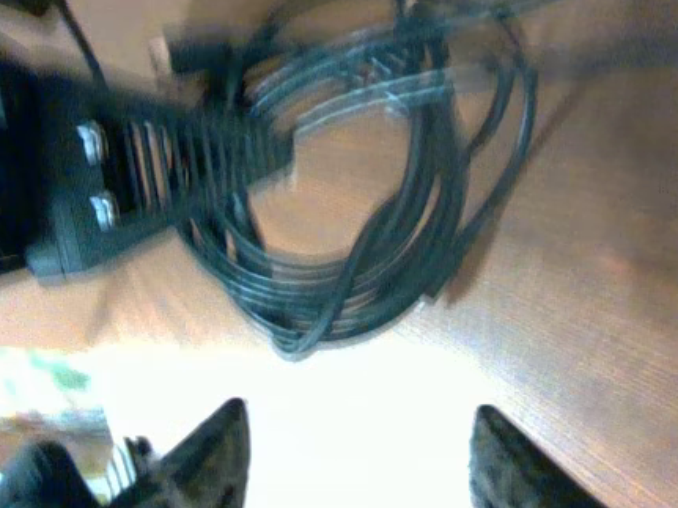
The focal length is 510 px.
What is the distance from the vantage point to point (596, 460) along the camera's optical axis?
6.97 inches

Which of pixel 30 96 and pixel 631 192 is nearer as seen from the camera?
pixel 30 96

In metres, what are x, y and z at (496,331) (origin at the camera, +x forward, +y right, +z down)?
(0.223, 0.070, 0.034)

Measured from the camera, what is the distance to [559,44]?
0.23 metres

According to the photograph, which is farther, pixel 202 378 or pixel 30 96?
pixel 202 378

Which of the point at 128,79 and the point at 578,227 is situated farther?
the point at 128,79

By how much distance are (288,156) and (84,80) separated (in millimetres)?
68

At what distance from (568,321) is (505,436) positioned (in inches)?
5.33

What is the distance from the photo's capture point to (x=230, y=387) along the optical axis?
0.42 meters

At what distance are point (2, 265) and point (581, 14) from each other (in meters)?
0.24

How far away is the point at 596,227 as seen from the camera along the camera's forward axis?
194 millimetres

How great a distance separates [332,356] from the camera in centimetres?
31.6

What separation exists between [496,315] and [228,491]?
0.550ft

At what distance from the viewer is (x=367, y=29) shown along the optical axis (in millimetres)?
365

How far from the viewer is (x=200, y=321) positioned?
0.50 meters

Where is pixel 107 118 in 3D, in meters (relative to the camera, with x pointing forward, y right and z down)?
(0.163, -0.072, -0.042)

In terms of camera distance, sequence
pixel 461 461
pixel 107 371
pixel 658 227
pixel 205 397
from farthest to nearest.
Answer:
pixel 107 371 → pixel 205 397 → pixel 461 461 → pixel 658 227

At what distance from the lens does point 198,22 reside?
29.51 inches

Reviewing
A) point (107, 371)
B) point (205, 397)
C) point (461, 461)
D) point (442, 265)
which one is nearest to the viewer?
point (461, 461)

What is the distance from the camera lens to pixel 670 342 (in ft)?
0.54

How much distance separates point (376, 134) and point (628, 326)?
0.649 ft

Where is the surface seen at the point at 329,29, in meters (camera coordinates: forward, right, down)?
(0.411, -0.007, -0.182)

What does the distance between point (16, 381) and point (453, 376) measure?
2528 millimetres
